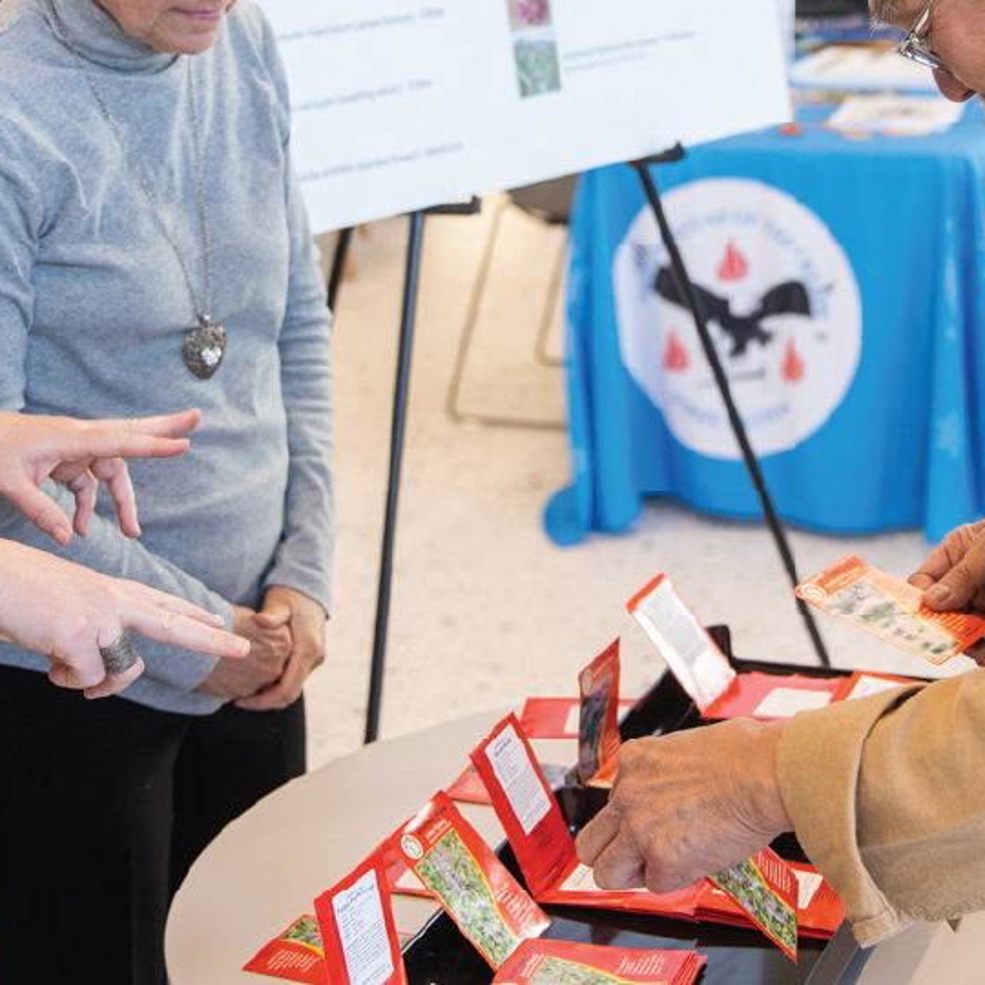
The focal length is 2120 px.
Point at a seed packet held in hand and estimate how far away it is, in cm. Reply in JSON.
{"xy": [892, 610], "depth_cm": 191.0}
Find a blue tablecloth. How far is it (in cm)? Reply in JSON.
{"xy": [819, 331], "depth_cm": 345.5}
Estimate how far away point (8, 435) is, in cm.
173.6
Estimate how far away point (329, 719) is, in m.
3.178
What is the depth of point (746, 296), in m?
3.461
